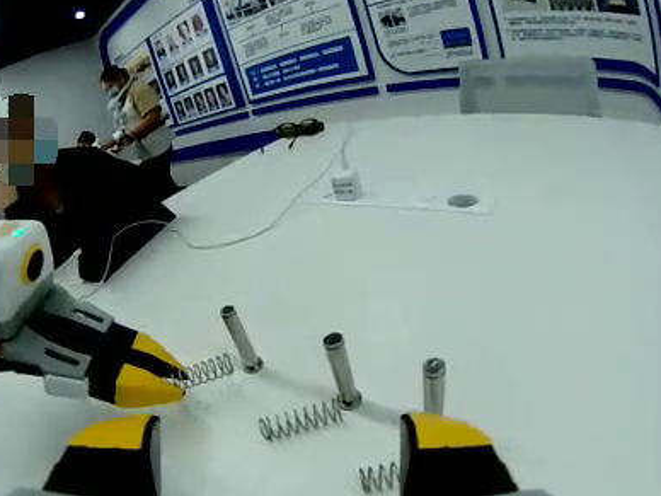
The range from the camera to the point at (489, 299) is 10.9 in.
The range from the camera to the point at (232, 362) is 10.9 in.
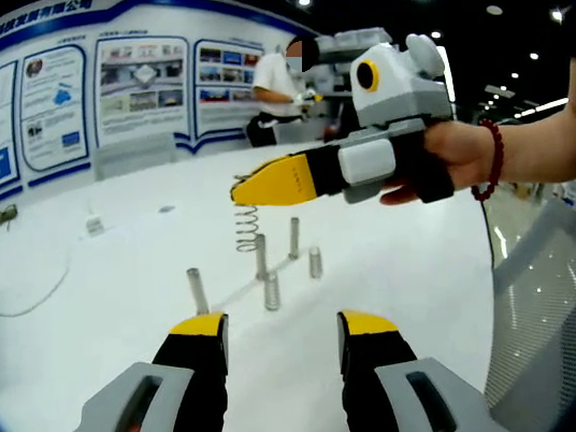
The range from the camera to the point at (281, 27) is 92.8 in.
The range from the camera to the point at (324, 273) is 11.1 in.
